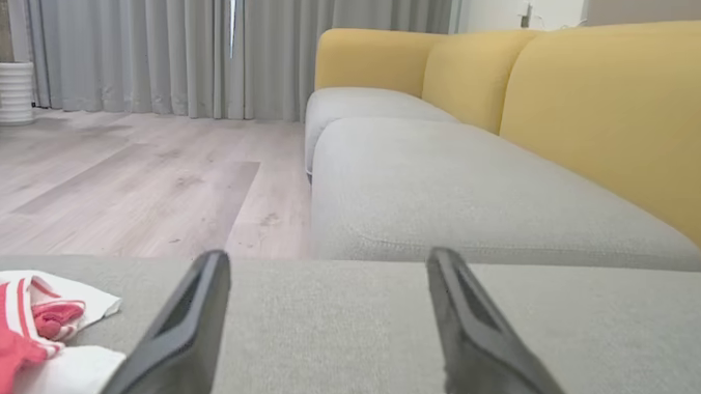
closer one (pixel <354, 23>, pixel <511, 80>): Pixel <511, 80>
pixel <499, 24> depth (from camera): 2.73 m
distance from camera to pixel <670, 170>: 0.92 m
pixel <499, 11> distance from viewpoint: 2.74 m
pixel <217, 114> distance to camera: 3.78 m
